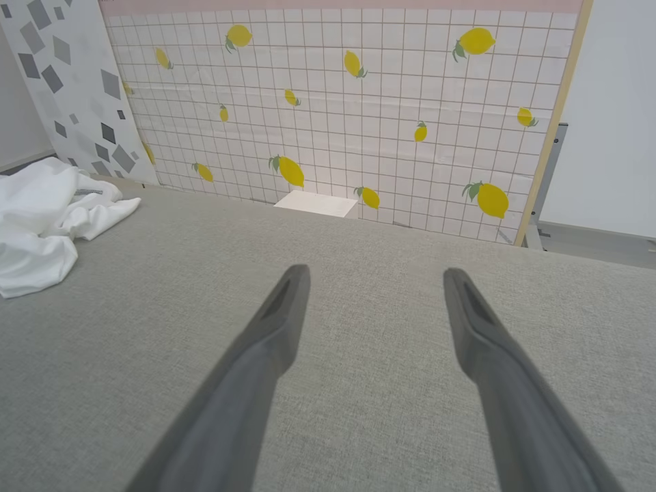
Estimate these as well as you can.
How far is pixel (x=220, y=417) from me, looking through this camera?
roughly 6.7 cm
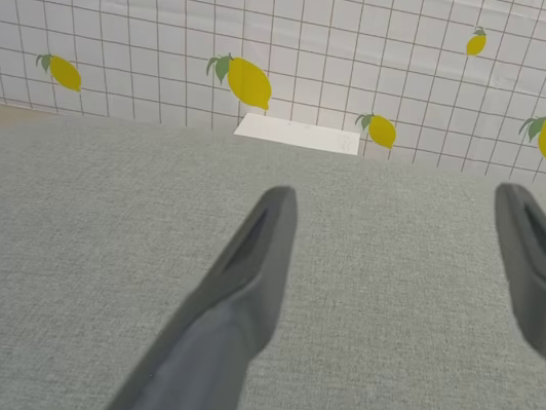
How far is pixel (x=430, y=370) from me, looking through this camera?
roughly 23.5 cm
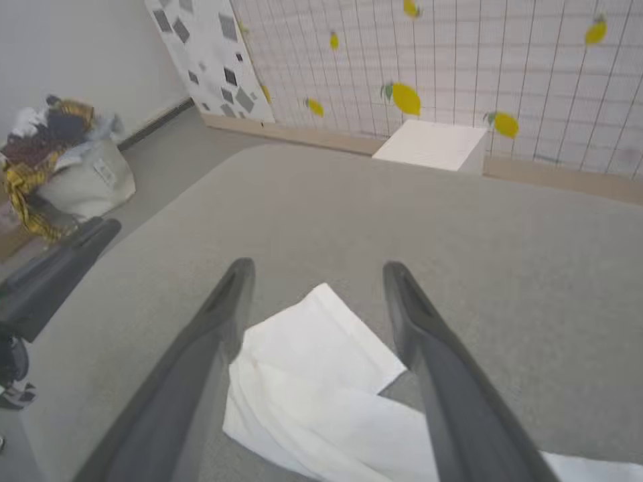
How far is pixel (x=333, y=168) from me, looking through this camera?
roughly 47.3 cm
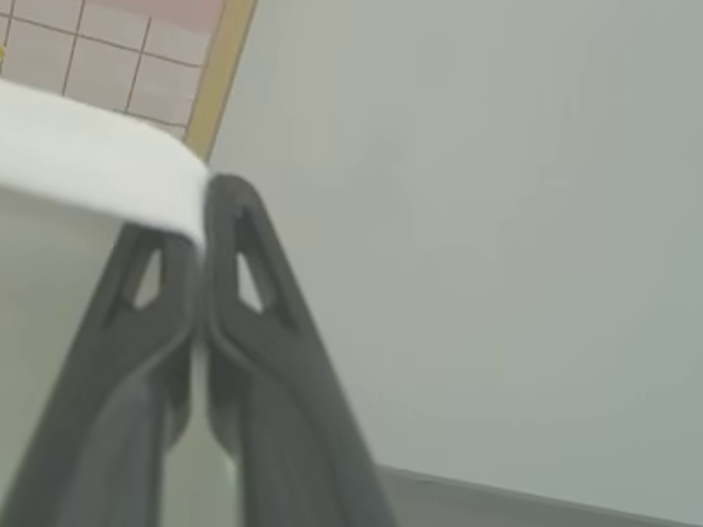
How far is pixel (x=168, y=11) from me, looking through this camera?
roughly 58.3 cm
